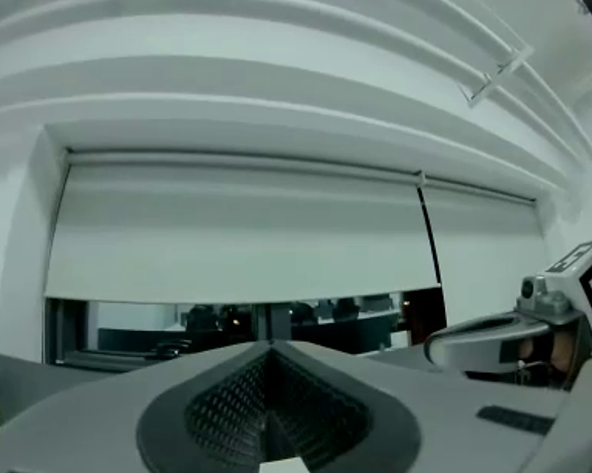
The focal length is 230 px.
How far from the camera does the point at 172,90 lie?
737 mm

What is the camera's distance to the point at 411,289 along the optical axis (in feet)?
3.403

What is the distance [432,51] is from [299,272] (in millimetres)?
1029

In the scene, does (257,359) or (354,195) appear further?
(354,195)

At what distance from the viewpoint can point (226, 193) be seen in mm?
886

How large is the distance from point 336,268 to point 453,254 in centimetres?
75.6

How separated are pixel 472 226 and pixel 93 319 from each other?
2.101 m

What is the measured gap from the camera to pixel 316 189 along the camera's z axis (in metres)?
1.020

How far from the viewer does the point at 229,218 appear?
86.4cm

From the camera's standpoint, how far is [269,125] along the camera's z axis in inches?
31.51

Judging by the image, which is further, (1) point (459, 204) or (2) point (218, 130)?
(1) point (459, 204)

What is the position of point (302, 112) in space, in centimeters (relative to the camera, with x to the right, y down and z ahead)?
(3.2, -48.8, 85.2)

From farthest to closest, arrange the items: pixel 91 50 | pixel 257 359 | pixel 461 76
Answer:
pixel 461 76 → pixel 91 50 → pixel 257 359

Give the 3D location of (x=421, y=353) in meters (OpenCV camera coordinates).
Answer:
(0.384, 0.351, 0.635)

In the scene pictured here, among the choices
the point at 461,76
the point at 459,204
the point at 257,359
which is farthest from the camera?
the point at 459,204

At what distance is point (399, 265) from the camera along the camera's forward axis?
1.052m

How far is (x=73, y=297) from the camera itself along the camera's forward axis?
0.600m

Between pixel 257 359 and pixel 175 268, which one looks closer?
pixel 257 359

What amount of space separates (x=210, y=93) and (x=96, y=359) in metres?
1.146

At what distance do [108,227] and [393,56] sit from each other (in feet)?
4.541

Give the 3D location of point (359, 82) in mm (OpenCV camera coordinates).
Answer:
(277, -637, 863)

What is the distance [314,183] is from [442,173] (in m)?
0.820

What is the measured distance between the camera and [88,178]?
0.718 meters
